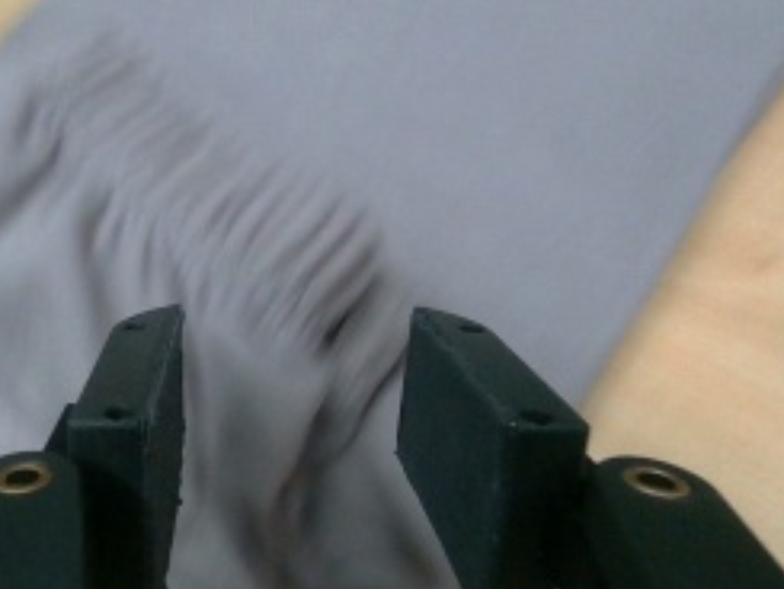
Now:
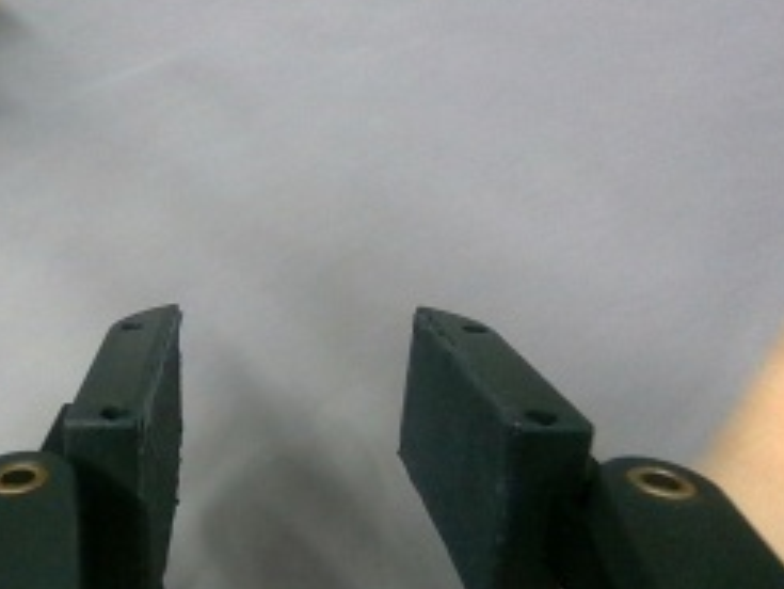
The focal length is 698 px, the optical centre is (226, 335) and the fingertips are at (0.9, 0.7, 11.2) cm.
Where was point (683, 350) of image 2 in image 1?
[579, 311]
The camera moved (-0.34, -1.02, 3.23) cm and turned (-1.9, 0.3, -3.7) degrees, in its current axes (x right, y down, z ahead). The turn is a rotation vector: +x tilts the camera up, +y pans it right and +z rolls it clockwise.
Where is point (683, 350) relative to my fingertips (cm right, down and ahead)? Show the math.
In image 1: (579, 311)
Lens distortion: small
Without the rotation = (579, 311) rotated by (1.9, -0.3, 3.7) degrees = (576, 311)
Shift in x = 576 - 683 = -107 px
Pixels from centre = 576 - 226 = 350 px
Depth = (focal length · move right - pixels from centre · move ahead) / shift = (698 · (-0.34) - 350 · 3.23) / (-107) = (-237.32 - 1130.5) / (-107) = -1367.82 / (-107) = 12.8 cm
Right of the camera = (x - centre x) · depth / focal length = (683 - 226) · 12.8 / 698 = 8.4 cm
Down from the camera = (y - centre y) · depth / focal length = (350 - 335) · 12.8 / 698 = 0.3 cm
Offset = (right, down, depth) - fingertips = (8.4, 0.3, 12.8) - (0.9, 0.7, 11.2) = (7.5, -0.4, 1.6) cm
Between the fingers? no
